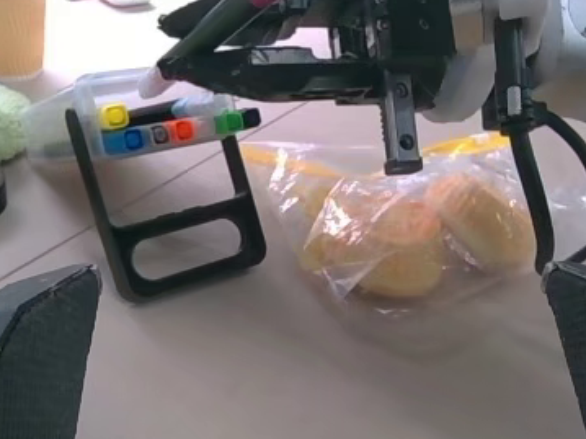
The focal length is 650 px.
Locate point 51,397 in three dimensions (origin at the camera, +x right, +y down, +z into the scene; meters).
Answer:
(-0.029, 0.022, 0.076)

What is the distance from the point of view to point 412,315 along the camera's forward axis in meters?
0.31

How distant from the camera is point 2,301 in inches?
2.99

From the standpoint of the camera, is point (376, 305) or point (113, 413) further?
point (376, 305)

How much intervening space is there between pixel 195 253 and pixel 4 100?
0.518ft

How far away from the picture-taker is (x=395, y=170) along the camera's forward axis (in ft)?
0.80

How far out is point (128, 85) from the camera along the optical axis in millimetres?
311

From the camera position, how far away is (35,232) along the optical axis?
1.058 ft

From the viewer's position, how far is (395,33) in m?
0.24

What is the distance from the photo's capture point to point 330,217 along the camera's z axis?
0.34 metres

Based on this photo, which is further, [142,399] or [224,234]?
[224,234]

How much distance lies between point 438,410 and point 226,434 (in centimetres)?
8.9

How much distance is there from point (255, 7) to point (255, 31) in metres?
0.04

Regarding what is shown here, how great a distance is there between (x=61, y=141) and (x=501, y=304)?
24.2cm

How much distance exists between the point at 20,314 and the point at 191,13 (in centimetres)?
19.5

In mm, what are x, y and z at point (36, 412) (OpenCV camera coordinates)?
(-30, 22, 72)

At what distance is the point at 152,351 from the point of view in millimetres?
267

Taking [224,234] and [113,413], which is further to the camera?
[224,234]

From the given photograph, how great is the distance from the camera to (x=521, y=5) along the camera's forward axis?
8.12 inches

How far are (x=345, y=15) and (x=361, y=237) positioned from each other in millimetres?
110

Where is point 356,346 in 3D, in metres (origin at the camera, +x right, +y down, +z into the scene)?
(0.028, 0.057, 0.289)
